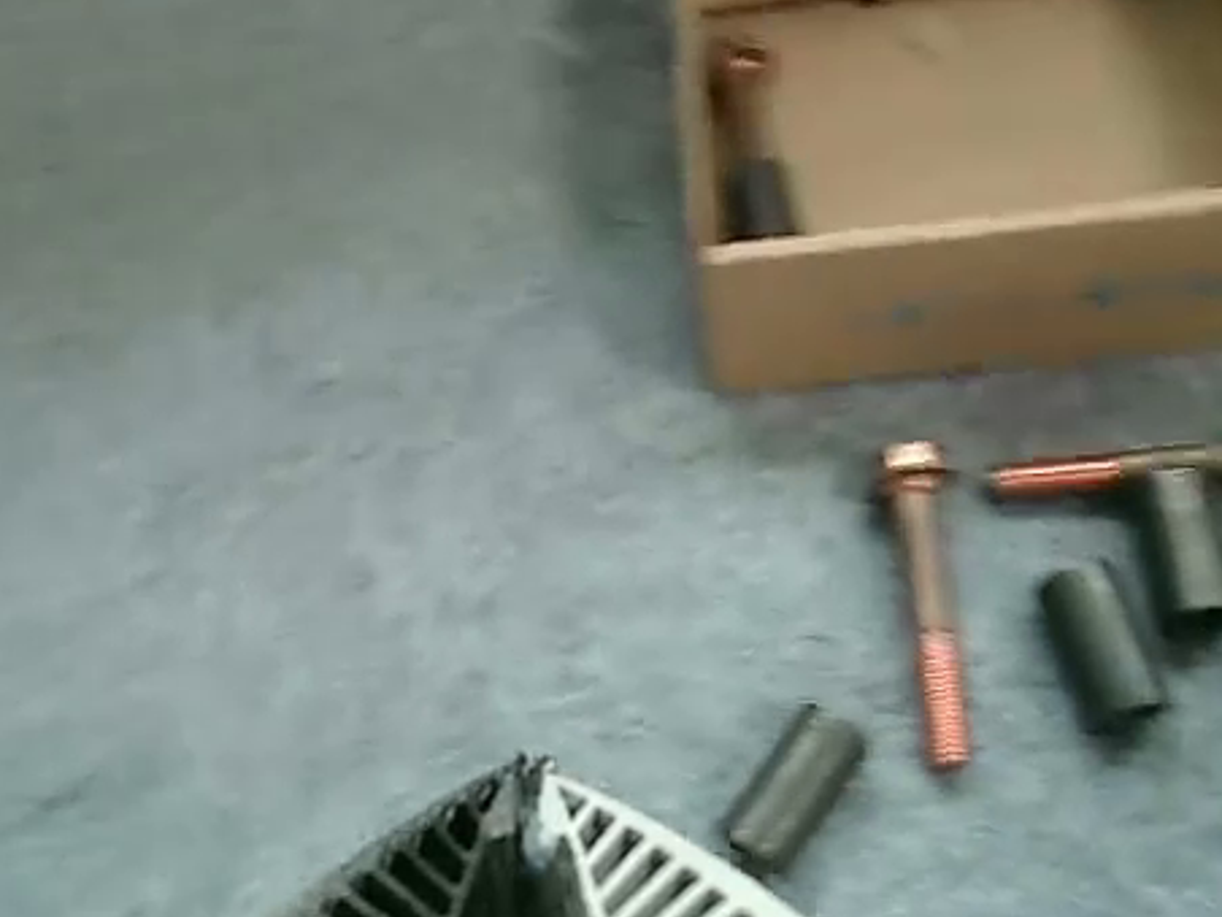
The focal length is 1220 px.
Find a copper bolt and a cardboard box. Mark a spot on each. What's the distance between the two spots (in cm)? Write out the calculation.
Copper bolt: pixel (915, 472), depth: about 27.7 cm
Cardboard box: pixel (1061, 166), depth: about 32.3 cm
Difference in the image plane: about 9.9 cm
Depth difference = 32.3 - 27.7 = 4.6 cm
Total distance = sqrt(difference in the image plane^2 + depth difference^2) = sqrt(9.9^2 + 4.6^2) = 10.9 cm
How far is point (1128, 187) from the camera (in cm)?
31.8
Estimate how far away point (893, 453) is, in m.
0.279
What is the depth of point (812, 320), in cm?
28.1
